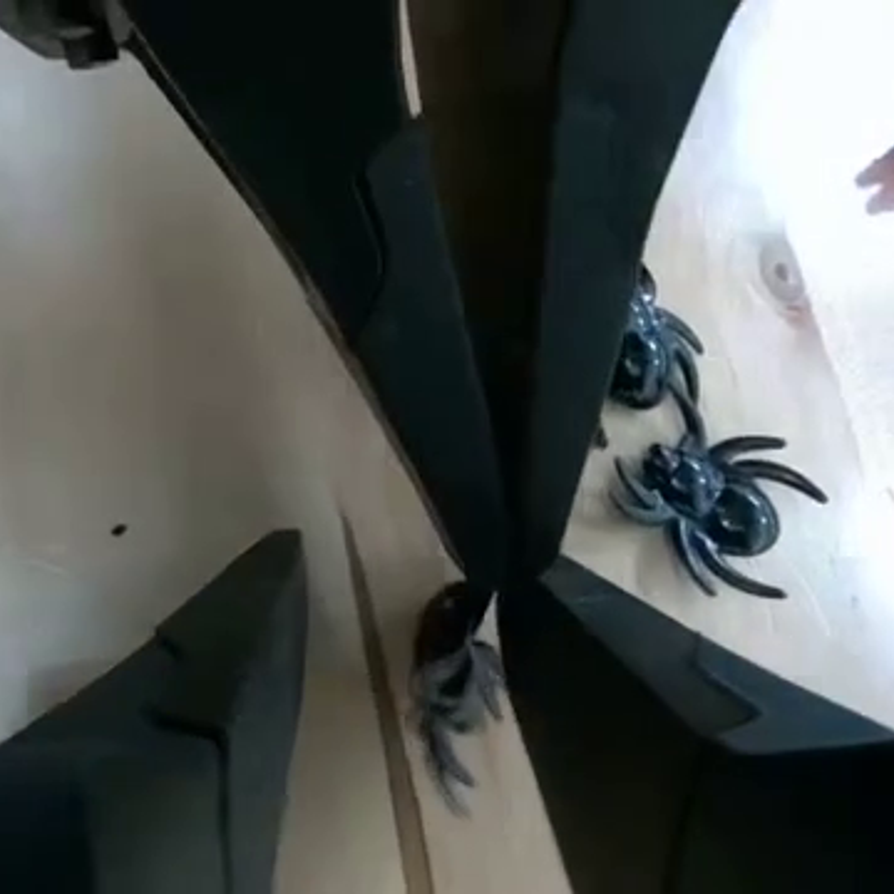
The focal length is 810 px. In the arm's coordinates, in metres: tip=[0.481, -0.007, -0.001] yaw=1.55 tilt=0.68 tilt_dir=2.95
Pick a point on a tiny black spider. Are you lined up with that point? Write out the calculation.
Tiny black spider: at (450, 676)
Where the gripper would land if lowered straight down: (419, 580)
Offset right in the image ~ 0.004 m
Offset up in the image ~ -0.012 m
Image right, in the arm's axes = (cos(yaw), sin(yaw)) = (cos(1.55), sin(1.55)) = (0.021, 1.000)
Image up, in the arm's axes = (-sin(yaw), cos(yaw)) = (-1.000, 0.021)
Move = offset right * image right + offset up * image up = 0.004 * (0.021, 1.000) + (-0.012) * (-1.000, 0.021) = (0.012, 0.004) m
Target = tip + move = (0.481, -0.007) + (0.012, 0.004) = (0.493, -0.003) m
Distance to move = sqrt(0.012**2 + 0.004**2) = 0.013 m
Lined up (within 0.02 m)? 0.013 < 0.02, so yes
